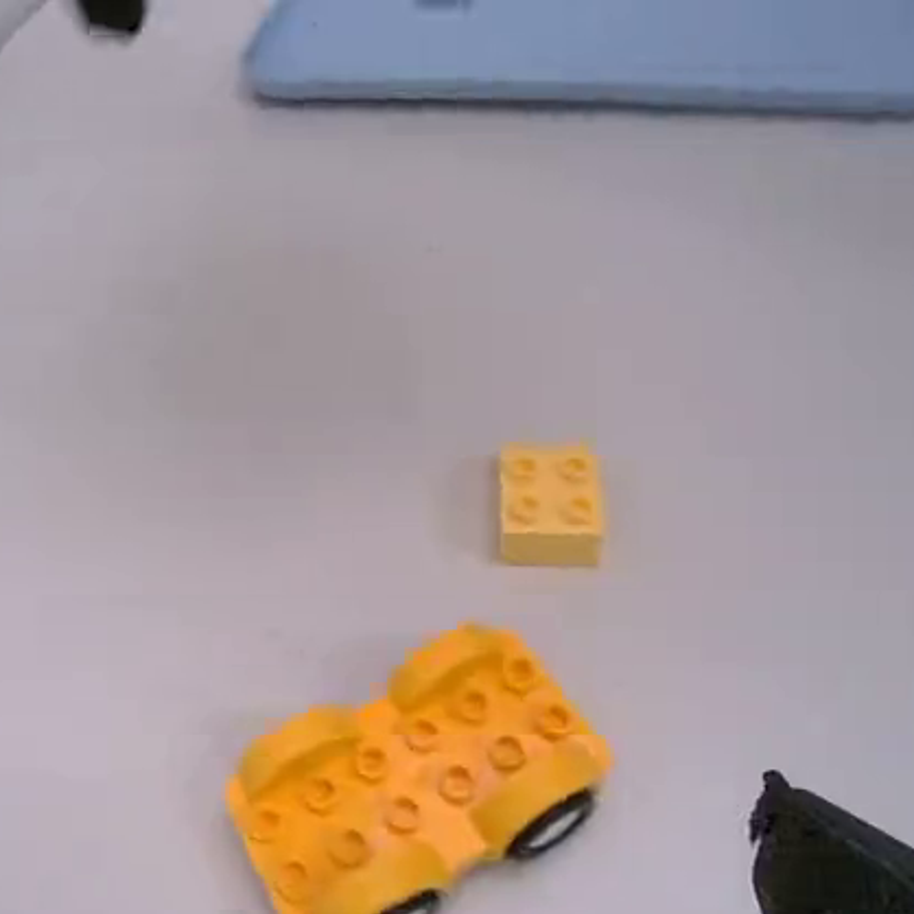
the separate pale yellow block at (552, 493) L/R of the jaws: right
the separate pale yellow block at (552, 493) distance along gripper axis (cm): 18
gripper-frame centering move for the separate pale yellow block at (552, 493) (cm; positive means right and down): (7, 4)
